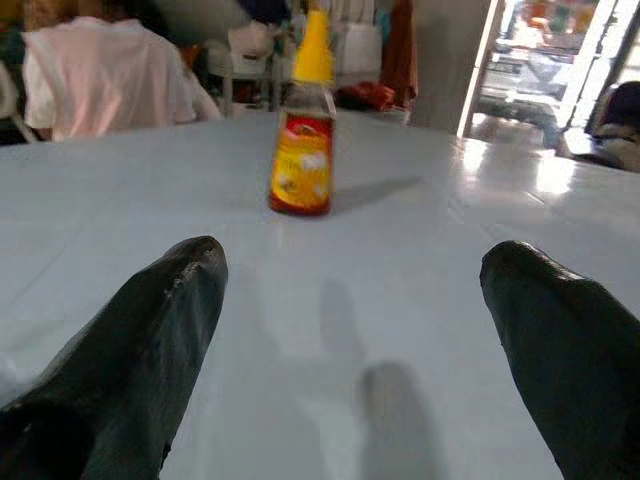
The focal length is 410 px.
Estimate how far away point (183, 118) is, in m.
0.975
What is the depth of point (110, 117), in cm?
94.6
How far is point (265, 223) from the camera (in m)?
0.342
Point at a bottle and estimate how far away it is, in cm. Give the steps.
Position in the image: (301, 185)
Endpoints: (282, 110), (334, 114)
Apparent size = sqrt((334 - 282)^2 + (114 - 110)^2) = 52 px
Real size ≈ 4.3 cm
Distance from the camera = focal length * real size / apparent size = 410 * 4.3 / 52 = 33.9 cm
